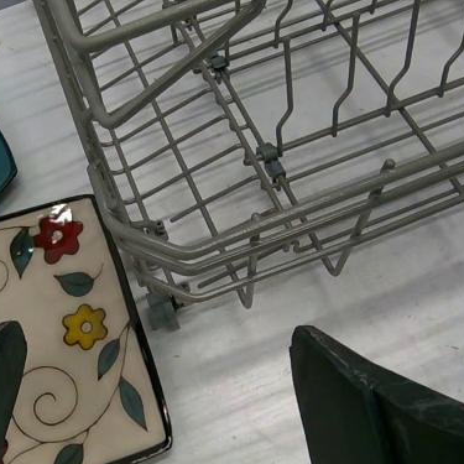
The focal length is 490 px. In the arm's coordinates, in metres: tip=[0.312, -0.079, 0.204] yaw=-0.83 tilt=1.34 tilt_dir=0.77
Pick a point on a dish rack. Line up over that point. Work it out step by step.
Dish rack: pixel (274, 124)
Where the gripper would land: (197, 431)
Gap right in the picture ≈ 0.070 m
Gap up in the picture ≈ 0.247 m
Picture right, in the arm's axes = (cos(yaw), sin(yaw)) = (cos(-0.83), sin(-0.83)) = (0.675, -0.738)
Picture up, in the arm's axes = (-sin(yaw), cos(yaw)) = (0.738, 0.675)
Move = gap right × picture right + gap up × picture up = 0.070 × (0.675, -0.738) + 0.247 × (0.738, 0.675) = (0.230, 0.115) m
Goal = tip + move = (0.312, -0.079) + (0.230, 0.115) = (0.542, 0.036) m
Length of the move = √(0.230² + 0.115²) = 0.257 m
Lined up before moving (within 0.02 m)? 0.257 ≥ 0.02, so no
